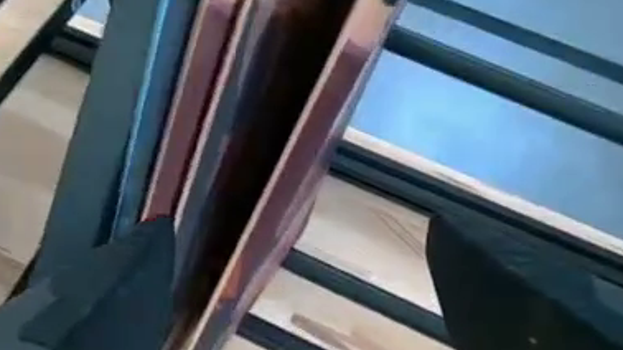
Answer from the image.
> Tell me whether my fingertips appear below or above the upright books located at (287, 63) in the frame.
Below
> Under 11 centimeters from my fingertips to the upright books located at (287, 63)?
Yes
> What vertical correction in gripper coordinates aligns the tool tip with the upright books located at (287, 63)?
Up: 2.8 centimeters
